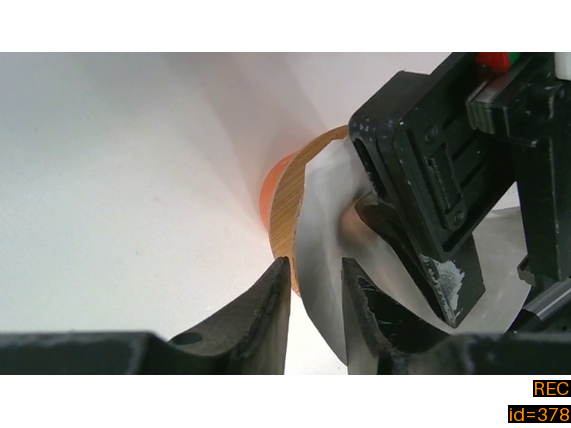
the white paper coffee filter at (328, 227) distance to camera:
6 inches.
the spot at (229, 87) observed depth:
12 inches.
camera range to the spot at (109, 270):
12 inches.
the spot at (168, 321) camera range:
12 inches.
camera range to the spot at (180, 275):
12 inches.
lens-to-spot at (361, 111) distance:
3 inches.
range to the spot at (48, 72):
11 inches.
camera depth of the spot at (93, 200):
12 inches.
